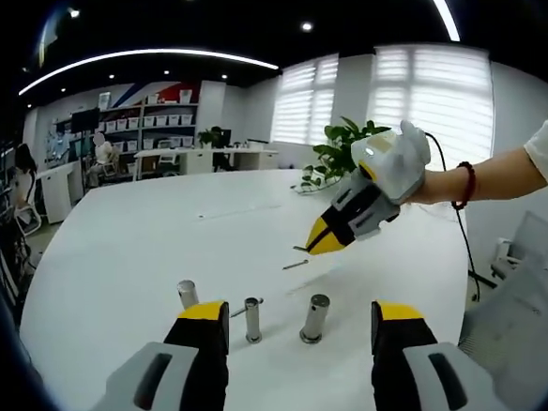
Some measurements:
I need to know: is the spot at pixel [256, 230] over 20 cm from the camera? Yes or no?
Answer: yes
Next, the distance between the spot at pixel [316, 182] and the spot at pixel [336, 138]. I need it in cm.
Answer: approximately 28.1 cm
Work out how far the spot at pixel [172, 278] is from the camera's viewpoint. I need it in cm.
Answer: approximately 26.7 cm
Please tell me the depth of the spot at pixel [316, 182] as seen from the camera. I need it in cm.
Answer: approximately 76.7 cm
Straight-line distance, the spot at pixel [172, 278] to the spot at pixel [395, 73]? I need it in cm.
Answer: approximately 309.8 cm
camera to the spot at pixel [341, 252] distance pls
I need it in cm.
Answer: approximately 38.5 cm
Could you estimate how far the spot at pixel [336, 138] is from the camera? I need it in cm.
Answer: approximately 87.2 cm
